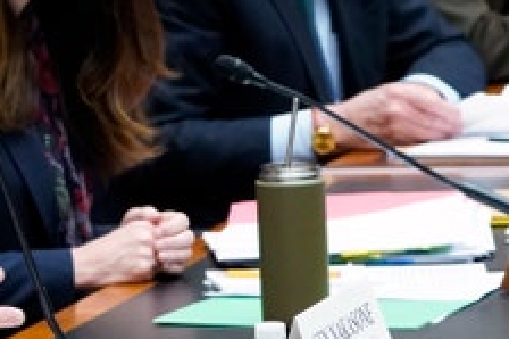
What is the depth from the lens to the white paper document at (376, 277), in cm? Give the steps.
Opposite edges: (201, 281), (502, 281)
Physical size parallel to the image plane ≈ 37.0 cm
Apparent size = 502 − 201 = 301 px
Focal length ≈ 3910 px
Distance from the camera = focal length × physical size / apparent size = 3910 × 37.0 / 301 = 480.6 cm
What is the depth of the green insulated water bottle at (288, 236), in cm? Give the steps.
Opposite edges: (279, 163), (287, 331)
Physical size parallel to the image plane ≈ 18.2 cm
Apparent size = √((287 − 279)² + (331 − 163)²) = 168 px
Distance from the camera = focal length × physical size / apparent size = 3910 × 18.2 / 168 = 423.6 cm
